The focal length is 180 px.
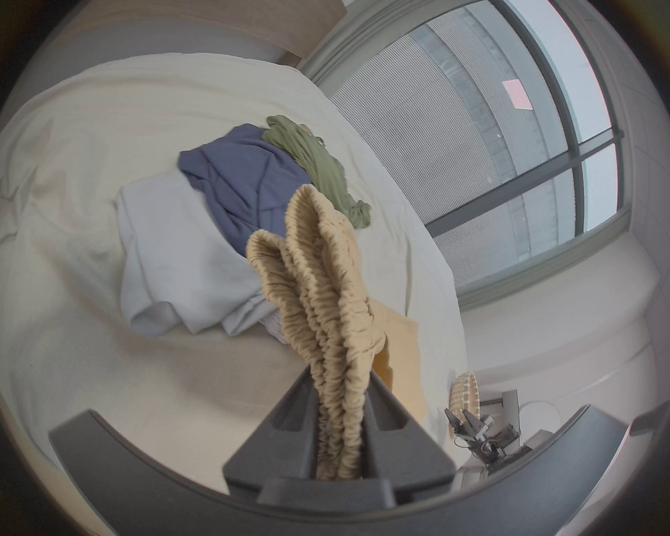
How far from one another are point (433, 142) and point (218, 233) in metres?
1.561

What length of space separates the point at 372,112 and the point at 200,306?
1547mm

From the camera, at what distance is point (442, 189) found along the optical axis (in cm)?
131.0

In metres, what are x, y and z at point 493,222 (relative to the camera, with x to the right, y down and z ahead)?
(1.416, -0.415, 1.268)

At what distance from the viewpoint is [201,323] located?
128 mm

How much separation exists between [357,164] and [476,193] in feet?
4.284

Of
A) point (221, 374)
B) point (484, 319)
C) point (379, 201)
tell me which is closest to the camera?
point (221, 374)

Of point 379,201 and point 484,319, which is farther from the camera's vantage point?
point 484,319

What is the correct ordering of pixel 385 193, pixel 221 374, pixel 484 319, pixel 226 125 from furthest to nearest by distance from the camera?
pixel 484 319, pixel 385 193, pixel 226 125, pixel 221 374

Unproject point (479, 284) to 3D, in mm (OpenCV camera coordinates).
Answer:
(1538, 164, 1609)

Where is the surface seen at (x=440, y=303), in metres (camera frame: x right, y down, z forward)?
(0.484, 0.159, 0.754)

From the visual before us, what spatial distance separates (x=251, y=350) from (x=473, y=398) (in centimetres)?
85.7

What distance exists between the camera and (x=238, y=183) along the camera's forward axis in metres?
0.184

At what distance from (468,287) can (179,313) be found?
2.239 meters

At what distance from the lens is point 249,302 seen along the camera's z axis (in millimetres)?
169

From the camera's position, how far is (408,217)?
2.891ft

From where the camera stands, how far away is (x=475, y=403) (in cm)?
50.7

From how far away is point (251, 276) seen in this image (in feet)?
0.578

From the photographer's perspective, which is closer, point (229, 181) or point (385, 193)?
point (229, 181)

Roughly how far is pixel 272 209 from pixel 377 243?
0.309 metres

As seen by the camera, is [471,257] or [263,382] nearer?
[263,382]

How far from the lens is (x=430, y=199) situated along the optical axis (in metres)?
1.398

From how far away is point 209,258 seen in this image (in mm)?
149
